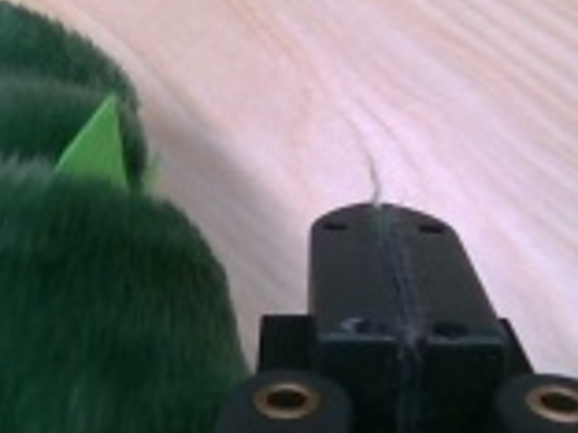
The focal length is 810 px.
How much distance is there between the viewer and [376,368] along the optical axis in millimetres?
76

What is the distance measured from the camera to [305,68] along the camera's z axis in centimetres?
19.4

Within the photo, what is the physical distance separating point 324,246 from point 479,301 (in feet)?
0.07

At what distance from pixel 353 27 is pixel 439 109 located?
0.03 meters

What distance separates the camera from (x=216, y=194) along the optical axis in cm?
17.9

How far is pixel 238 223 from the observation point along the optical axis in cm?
17.4

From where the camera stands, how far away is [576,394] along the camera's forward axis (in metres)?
0.07

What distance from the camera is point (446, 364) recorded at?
0.242 ft

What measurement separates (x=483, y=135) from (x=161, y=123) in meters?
0.07

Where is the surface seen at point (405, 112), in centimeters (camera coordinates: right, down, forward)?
(2.6, -2.3, 18.2)

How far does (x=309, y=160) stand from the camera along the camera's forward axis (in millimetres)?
180

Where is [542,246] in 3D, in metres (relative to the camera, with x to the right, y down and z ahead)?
(0.051, 0.006, 0.160)

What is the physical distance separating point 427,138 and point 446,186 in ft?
0.04

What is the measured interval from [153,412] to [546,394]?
4.3cm

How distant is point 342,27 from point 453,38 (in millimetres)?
27

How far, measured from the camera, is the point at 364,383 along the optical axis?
0.08 m

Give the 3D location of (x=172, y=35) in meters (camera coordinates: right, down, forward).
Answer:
(-0.030, -0.047, 0.207)

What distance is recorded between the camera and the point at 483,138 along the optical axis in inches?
6.91
